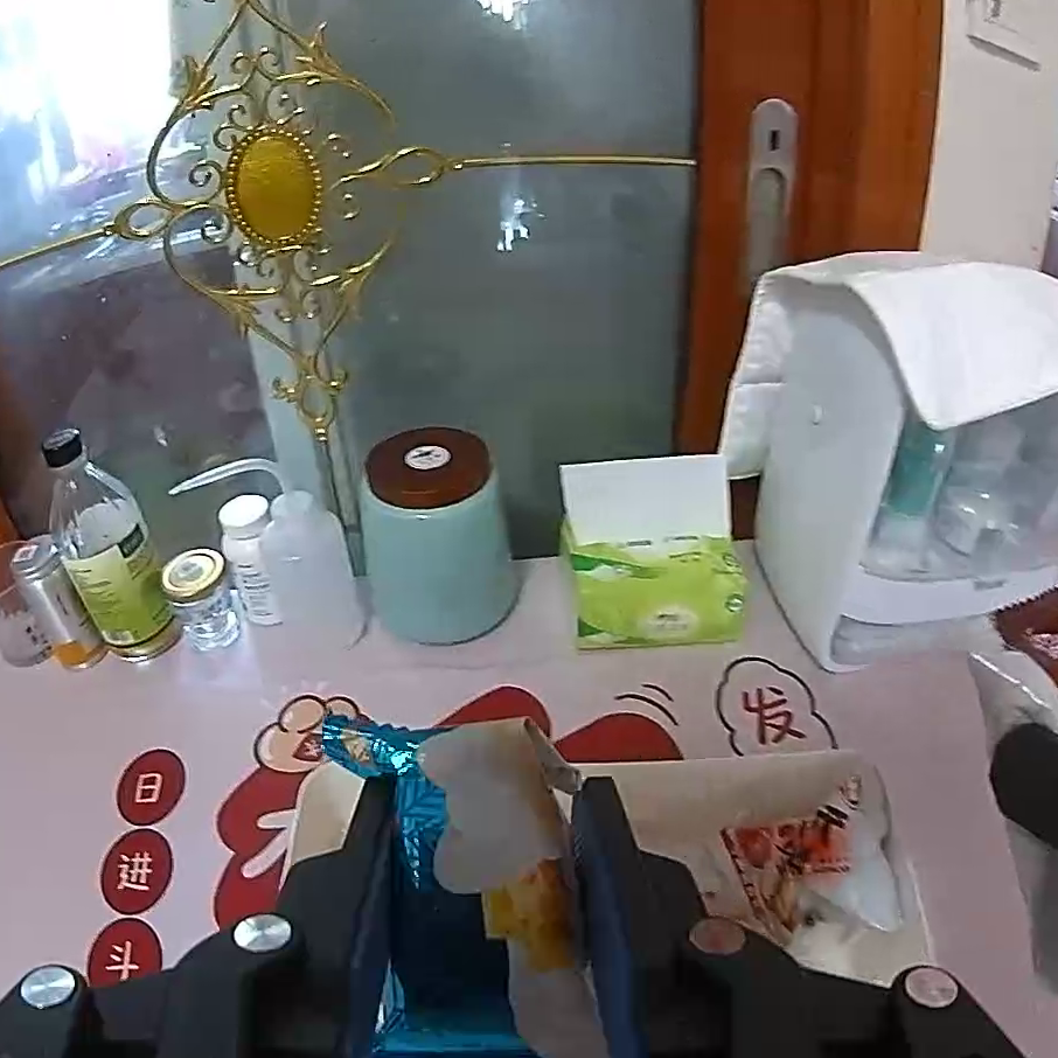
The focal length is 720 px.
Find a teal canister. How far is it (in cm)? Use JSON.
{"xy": [442, 542], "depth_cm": 48.2}
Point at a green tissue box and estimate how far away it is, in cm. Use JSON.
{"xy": [658, 577], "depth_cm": 49.9}
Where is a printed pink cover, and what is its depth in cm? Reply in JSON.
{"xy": [15, 822], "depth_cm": 44.2}
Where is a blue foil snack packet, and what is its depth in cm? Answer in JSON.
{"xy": [436, 951], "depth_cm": 10.0}
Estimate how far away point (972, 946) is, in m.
0.34
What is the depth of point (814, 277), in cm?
35.7
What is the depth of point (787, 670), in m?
0.51
